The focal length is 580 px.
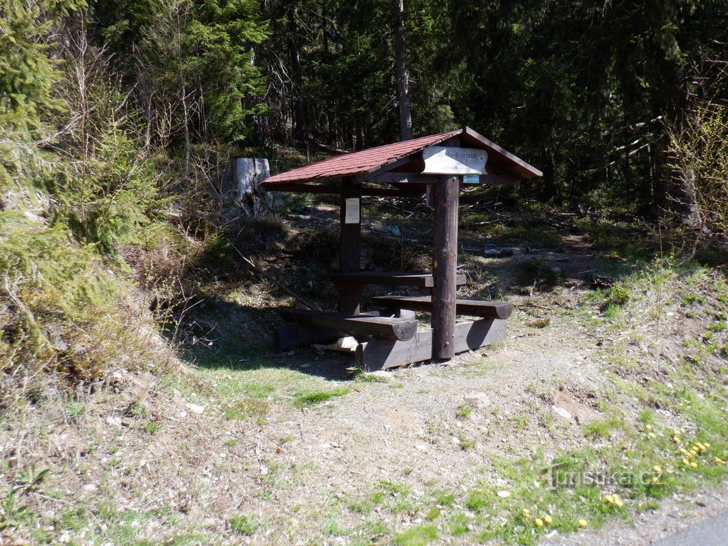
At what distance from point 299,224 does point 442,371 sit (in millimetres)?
5862

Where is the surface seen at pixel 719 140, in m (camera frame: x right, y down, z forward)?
(6.26, -2.32, 10.27)

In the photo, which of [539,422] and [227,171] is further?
[227,171]

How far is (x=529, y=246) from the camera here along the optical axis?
1305 cm

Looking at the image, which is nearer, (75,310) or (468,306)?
(75,310)

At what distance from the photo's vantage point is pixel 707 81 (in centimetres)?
1136

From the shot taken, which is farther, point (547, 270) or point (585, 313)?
point (547, 270)

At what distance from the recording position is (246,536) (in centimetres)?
388

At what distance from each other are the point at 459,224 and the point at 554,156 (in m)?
4.44

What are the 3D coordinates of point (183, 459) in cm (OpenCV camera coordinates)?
(-137, 142, 444)

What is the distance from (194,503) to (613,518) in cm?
316

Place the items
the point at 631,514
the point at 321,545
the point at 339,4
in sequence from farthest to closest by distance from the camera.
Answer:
1. the point at 339,4
2. the point at 631,514
3. the point at 321,545

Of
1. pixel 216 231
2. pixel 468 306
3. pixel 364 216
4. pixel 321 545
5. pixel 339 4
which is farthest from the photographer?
pixel 339 4

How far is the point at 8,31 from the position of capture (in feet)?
16.3

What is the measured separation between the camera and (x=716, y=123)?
953 centimetres

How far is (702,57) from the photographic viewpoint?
10.8 m

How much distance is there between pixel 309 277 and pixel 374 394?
474cm

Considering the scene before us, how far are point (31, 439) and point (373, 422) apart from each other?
2.73m

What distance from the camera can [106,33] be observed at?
13.0m

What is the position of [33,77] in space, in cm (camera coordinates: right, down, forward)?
(-295, -175, 521)

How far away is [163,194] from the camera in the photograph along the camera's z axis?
930cm

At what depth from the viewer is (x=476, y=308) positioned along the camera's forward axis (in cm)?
795

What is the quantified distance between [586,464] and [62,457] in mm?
4290
